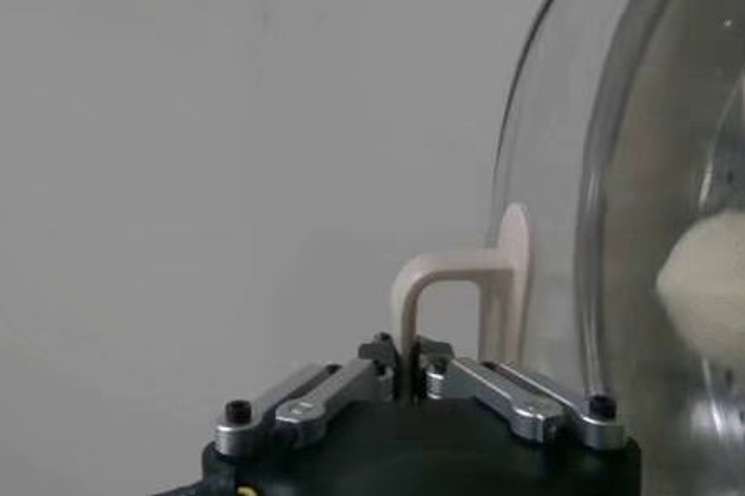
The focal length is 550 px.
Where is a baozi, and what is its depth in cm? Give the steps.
Position in the image: (734, 291)
Endpoints: (737, 212), (737, 371)
Apparent span = 371 - 212 = 159 px
Real span ≈ 7.5 cm
Distance = focal length · real span / apparent span = 550 · 7.5 / 159 = 25.9 cm
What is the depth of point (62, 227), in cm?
53.2
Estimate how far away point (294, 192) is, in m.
0.516
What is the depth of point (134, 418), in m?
0.545
